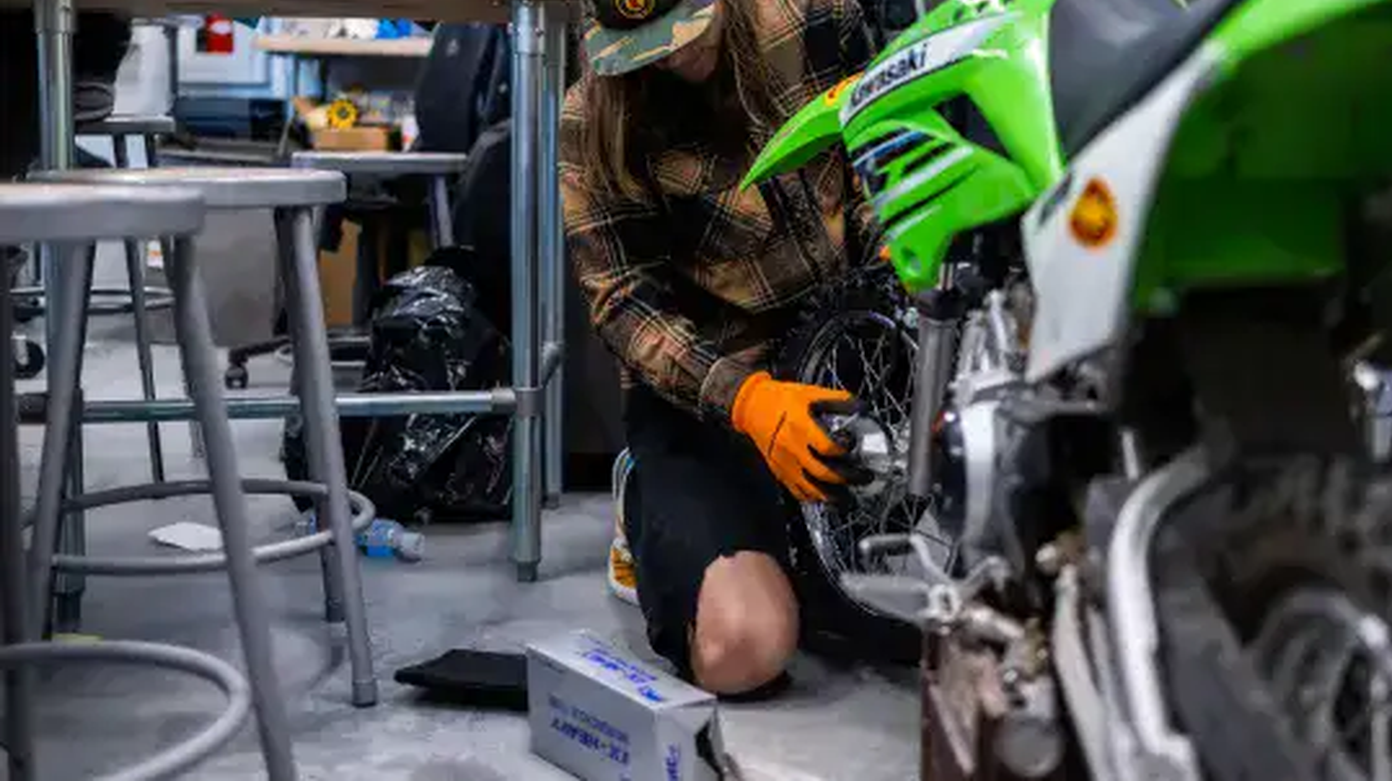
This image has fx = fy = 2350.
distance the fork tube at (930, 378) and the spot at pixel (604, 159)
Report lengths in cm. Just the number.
95.4
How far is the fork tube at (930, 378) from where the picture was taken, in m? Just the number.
2.794
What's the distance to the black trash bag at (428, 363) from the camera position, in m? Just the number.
4.352
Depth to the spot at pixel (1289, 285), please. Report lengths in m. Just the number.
2.290
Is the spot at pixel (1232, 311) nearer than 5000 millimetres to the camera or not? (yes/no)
yes
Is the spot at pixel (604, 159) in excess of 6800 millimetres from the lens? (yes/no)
no
